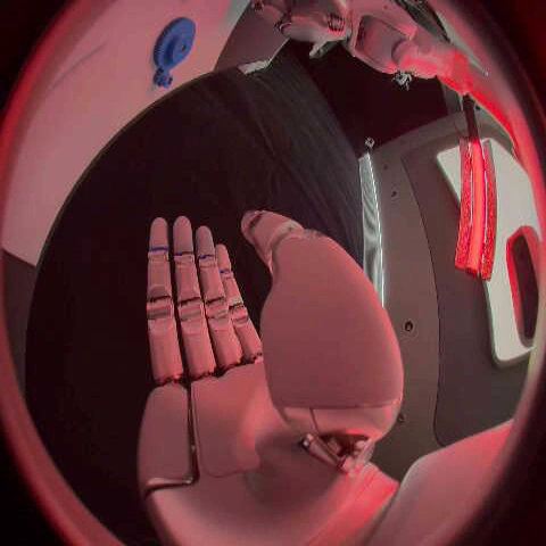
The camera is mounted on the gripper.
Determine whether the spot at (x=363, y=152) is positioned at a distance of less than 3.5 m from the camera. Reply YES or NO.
YES
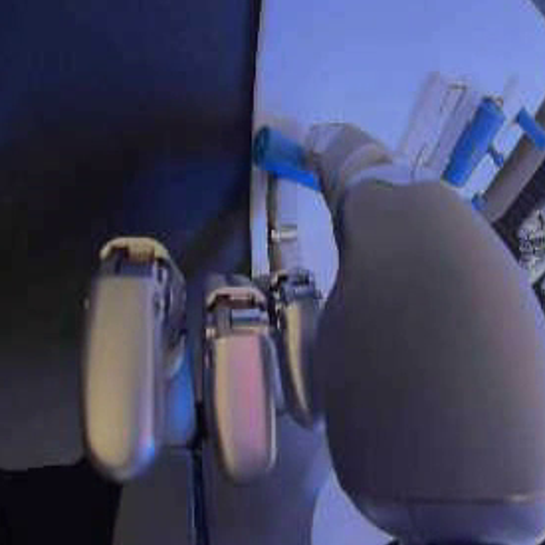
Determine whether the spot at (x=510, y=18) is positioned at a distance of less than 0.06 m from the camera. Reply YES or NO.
NO
